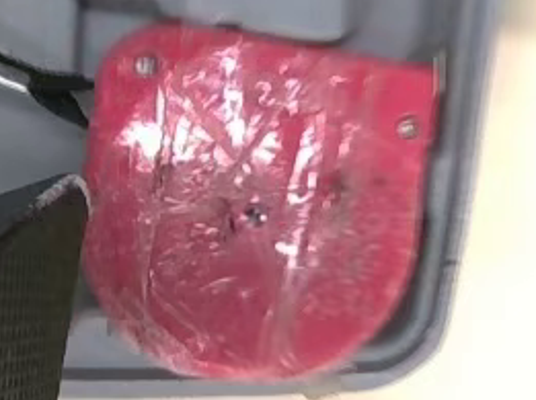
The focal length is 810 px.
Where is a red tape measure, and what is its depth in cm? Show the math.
Position in the image: (247, 197)
Edges: (228, 379), (274, 38)
Size in pixels = sqrt((274 - 228)^2 + (379 - 38)^2) = 344 px
Real size: about 5.8 cm
Distance = focal length * real size / size in pixels = 810 * 5.8 / 344 = 13.7 cm
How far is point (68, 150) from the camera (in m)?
0.141
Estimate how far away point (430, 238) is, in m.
0.149
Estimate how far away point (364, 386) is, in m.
0.152
